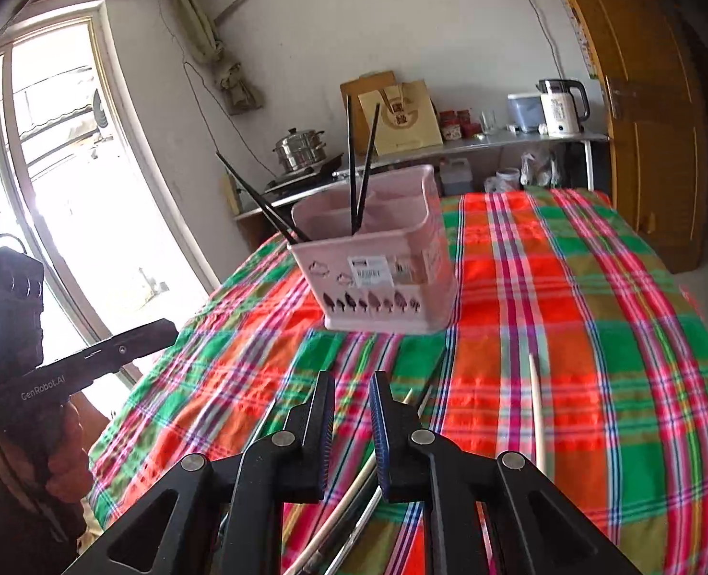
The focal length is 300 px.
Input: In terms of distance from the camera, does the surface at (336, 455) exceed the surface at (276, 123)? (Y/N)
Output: N
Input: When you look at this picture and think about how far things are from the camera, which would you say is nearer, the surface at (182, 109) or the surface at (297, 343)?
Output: the surface at (297, 343)
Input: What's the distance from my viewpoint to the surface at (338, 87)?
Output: 1.378 m
